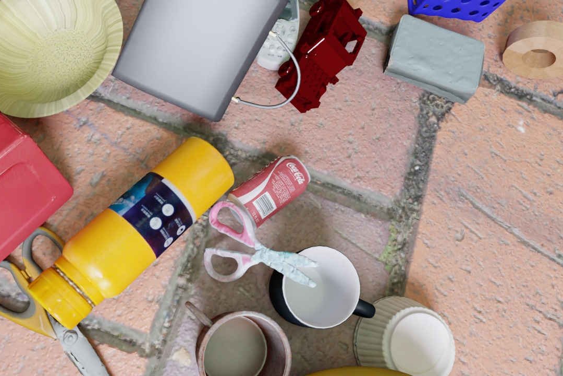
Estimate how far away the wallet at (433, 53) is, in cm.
66.8
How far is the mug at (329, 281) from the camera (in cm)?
53.9
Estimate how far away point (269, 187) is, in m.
0.550
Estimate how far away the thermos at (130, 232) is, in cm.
51.9
